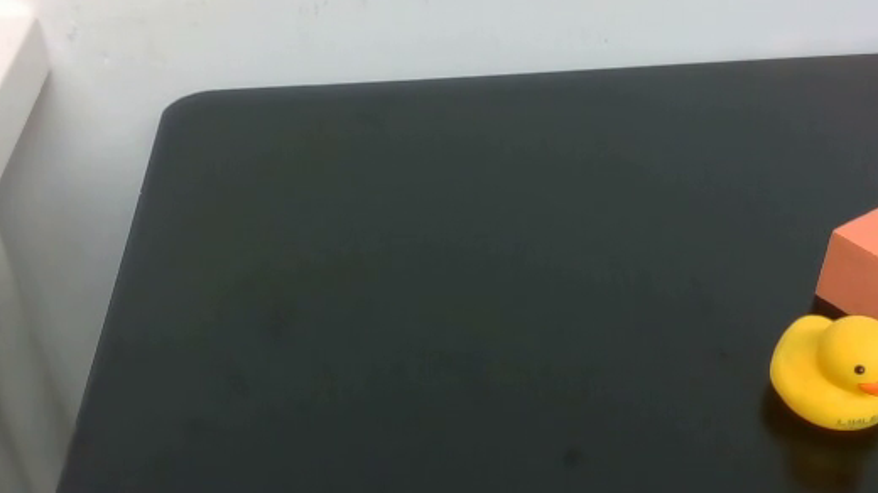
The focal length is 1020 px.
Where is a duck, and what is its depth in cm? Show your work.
Location: (833, 365)
Endpoints: (834, 321), (834, 429)
Size in pixels = 429 − 321 = 108 px
Physical size ≈ 4.5 cm
Depth = focal length × physical size ÷ size in pixels = 1020 × 4.5 ÷ 108 = 42.5 cm
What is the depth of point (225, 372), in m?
0.46
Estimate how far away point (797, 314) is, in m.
0.48
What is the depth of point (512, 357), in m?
0.46
